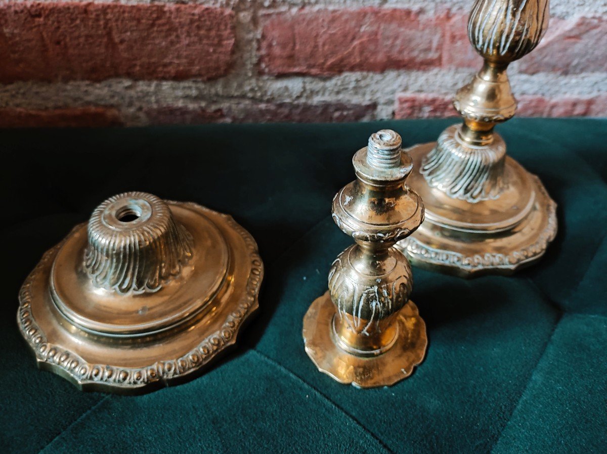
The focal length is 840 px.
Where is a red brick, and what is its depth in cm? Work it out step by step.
Location: (350, 40)
Endpoints: (259, 44), (441, 38)
Span in pixels = √((441 − 259)² + (44 − 38)²) = 182 px
Actual span ≈ 16.7 cm
Depth = focal length × actual span / span in pixels = 840 × 16.7 / 182 = 77.1 cm
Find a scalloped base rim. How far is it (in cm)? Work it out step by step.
Location: (157, 368)
Endpoints: (35, 354), (257, 306)
Span in pixels = √((257 − 35)² + (354 − 306)²) = 227 px
Actual span ≈ 15.6 cm
Depth = focal length × actual span / span in pixels = 840 × 15.6 / 227 = 57.7 cm
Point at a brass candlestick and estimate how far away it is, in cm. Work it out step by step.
Location: (370, 275)
Endpoints: (359, 387), (386, 130)
Span in pixels = √((386 − 359)² + (387 − 130)²) = 258 px
Actual span ≈ 17.6 cm
Depth = focal length × actual span / span in pixels = 840 × 17.6 / 258 = 57.3 cm
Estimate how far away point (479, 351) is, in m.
0.598
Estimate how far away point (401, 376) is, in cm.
57.9
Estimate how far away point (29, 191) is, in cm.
69.5
